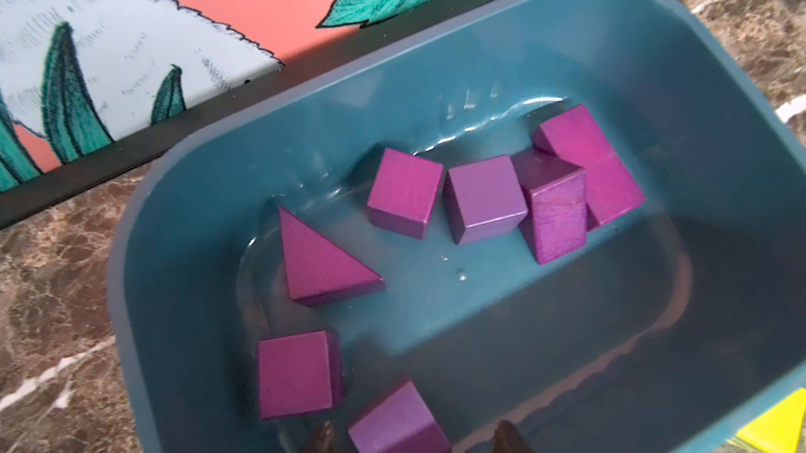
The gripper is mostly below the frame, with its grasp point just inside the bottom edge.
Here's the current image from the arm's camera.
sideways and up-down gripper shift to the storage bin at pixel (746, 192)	right by 5.5 inches and up by 1.5 inches
